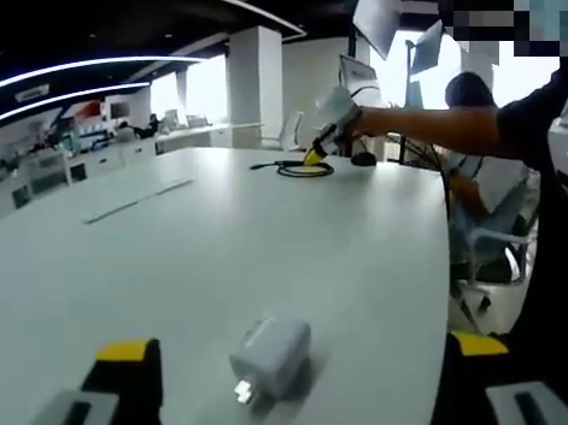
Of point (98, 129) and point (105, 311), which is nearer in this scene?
point (105, 311)

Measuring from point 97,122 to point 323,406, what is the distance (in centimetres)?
868.7

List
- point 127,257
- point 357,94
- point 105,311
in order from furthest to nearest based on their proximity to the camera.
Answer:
point 357,94 → point 127,257 → point 105,311

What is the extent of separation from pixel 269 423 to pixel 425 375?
11.0cm

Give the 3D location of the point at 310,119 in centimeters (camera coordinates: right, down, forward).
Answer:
(55.0, -199.9, 520.5)

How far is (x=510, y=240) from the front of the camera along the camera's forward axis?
0.606 metres

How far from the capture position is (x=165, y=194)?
1.766ft

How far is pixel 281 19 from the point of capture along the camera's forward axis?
139.27 inches

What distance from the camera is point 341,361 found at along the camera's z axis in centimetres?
15.5

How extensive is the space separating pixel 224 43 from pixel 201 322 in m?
6.386

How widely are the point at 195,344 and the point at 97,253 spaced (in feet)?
0.810

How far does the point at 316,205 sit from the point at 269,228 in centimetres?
11.5

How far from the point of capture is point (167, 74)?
20.543ft

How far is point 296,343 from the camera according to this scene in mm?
137

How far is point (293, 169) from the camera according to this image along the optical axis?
0.681 m

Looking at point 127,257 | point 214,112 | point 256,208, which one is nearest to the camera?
point 127,257

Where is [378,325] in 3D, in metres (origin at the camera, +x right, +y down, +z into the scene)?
(0.076, 0.092, 0.183)

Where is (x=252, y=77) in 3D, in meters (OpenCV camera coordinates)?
(-0.588, -2.423, 4.098)

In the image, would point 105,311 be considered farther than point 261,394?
Yes

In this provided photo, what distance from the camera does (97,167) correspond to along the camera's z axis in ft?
6.030

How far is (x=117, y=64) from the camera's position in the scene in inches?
174.29

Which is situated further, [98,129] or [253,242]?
[98,129]

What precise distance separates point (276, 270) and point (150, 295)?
0.138 m
